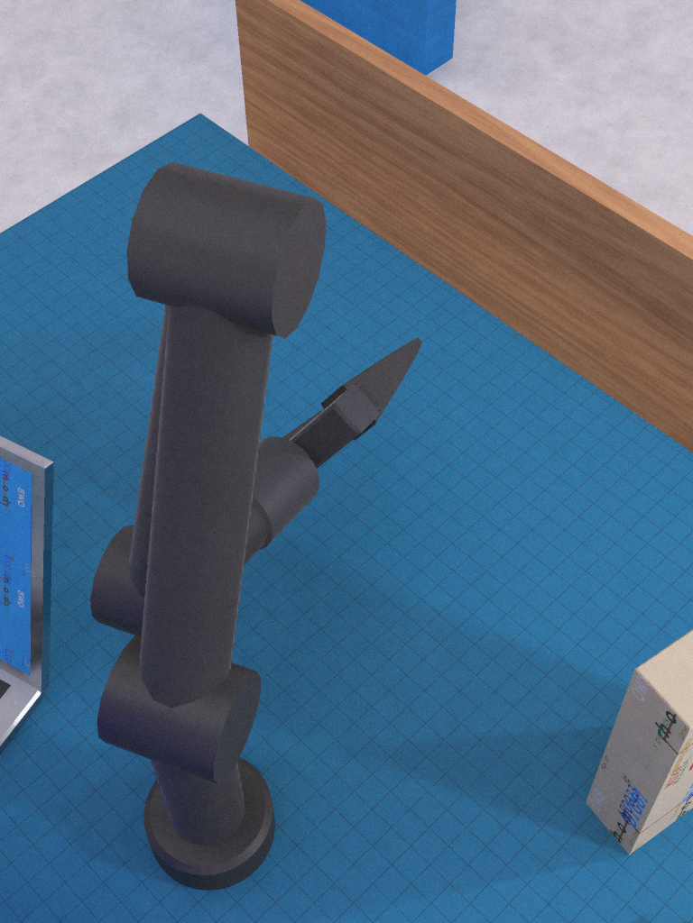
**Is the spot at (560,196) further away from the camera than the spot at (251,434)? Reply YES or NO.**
YES

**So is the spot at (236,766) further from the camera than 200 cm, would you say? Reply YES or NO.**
NO

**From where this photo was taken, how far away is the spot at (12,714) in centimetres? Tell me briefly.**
82.3 cm.

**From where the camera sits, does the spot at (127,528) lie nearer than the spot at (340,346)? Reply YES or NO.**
YES

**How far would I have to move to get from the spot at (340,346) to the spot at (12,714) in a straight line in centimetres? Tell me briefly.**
It comes to 38.7 cm.

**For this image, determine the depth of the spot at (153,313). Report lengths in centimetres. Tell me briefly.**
Depth: 104.8 cm.

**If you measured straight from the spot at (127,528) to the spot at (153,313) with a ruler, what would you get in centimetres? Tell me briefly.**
About 36.4 cm.

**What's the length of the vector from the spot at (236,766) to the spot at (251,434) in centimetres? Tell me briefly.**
Close to 24.1 cm.

